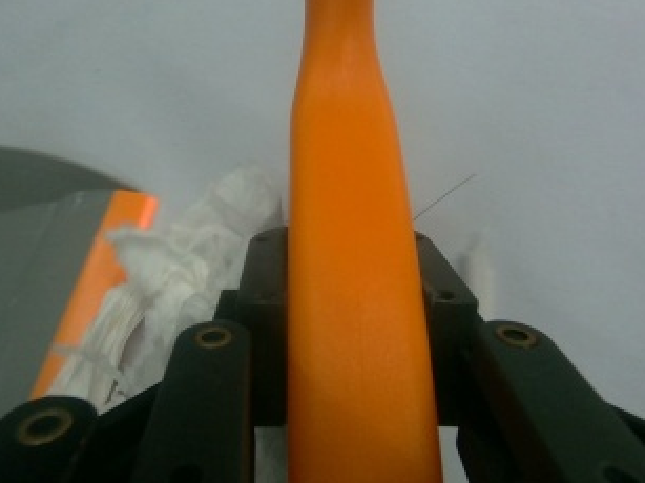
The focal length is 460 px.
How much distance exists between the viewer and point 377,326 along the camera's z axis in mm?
75

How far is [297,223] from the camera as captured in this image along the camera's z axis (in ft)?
0.282

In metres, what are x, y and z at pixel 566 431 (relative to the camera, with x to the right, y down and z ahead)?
(0.028, 0.022, 0.054)

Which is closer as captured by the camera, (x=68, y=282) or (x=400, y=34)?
(x=68, y=282)

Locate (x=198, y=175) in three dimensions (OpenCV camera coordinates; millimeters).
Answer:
(-51, -27, 185)

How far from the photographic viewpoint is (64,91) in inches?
8.54

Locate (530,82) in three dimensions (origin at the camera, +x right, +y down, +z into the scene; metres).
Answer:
(0.089, -0.068, 0.201)

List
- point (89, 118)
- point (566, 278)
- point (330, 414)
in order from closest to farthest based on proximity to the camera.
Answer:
1. point (330, 414)
2. point (566, 278)
3. point (89, 118)

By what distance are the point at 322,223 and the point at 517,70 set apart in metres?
0.165

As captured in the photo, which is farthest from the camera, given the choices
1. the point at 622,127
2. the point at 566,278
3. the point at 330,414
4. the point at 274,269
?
the point at 622,127

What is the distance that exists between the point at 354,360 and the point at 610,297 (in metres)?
0.118

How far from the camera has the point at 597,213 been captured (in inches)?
6.59

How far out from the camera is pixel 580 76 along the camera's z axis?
20.1 cm

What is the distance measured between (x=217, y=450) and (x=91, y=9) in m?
0.280

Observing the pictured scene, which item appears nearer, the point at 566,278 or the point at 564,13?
the point at 566,278

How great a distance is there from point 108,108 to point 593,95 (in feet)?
0.702

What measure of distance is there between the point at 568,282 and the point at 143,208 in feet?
0.512

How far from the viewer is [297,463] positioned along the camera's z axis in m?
0.068

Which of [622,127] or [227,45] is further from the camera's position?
[227,45]

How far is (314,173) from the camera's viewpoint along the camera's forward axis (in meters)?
0.090

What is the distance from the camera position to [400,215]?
0.283 feet

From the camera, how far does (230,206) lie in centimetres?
17.1

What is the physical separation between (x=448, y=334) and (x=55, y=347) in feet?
0.442
